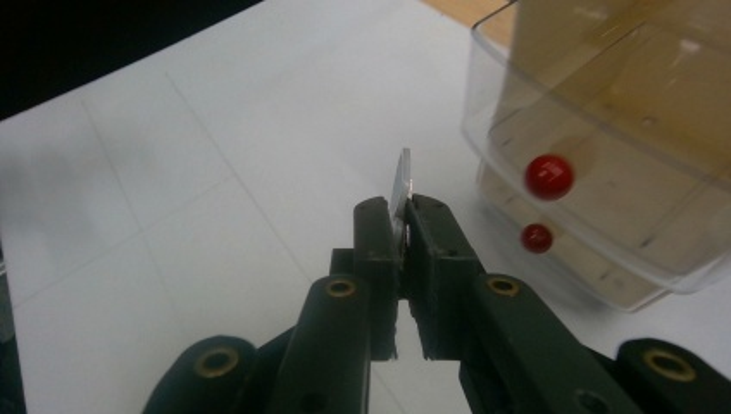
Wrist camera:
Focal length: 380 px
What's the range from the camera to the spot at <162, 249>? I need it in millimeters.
305 mm
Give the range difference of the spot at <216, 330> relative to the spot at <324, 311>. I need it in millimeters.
200 mm
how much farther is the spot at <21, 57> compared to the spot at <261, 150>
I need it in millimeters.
76 mm
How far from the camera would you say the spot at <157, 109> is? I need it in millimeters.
400 mm
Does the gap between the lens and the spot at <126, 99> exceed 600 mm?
no
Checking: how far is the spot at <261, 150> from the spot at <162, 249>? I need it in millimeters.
119 mm
